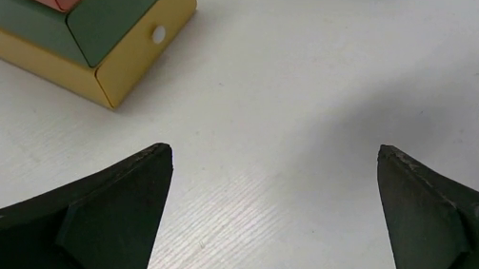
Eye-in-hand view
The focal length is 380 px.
Tell the distance of the fingers tips to the yellow drawer @ (106, 84).
Answer:
It measures 29.7 cm.
